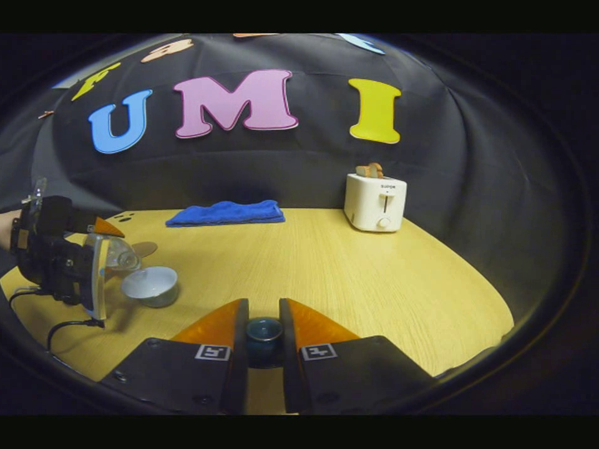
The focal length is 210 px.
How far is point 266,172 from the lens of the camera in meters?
0.594

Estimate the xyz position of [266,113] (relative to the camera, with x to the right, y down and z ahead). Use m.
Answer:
(-0.079, -0.368, 0.494)

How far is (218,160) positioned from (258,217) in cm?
24.7

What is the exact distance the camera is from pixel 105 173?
48.6 centimetres

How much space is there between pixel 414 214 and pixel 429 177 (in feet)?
0.563

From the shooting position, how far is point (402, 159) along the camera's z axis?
1.908 ft

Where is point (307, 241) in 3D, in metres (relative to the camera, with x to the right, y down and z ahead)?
(0.018, 0.042, 0.446)

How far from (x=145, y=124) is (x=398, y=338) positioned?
86.3 cm

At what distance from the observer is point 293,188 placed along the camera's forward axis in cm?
63.1

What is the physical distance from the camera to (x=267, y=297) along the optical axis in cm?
26.0

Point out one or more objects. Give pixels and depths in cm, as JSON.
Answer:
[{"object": "black cloth wall", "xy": [261, 168], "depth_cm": 58.6}, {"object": "wooden table", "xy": [336, 268], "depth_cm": 33.9}]

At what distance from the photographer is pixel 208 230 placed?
485 millimetres

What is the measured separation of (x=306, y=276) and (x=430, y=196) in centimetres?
64.6

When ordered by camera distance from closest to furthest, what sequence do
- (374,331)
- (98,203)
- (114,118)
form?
(374,331)
(114,118)
(98,203)

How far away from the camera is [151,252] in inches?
13.89

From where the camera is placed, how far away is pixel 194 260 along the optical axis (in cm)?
34.0

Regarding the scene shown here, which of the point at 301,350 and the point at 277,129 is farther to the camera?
the point at 277,129

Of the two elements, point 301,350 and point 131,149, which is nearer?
point 301,350
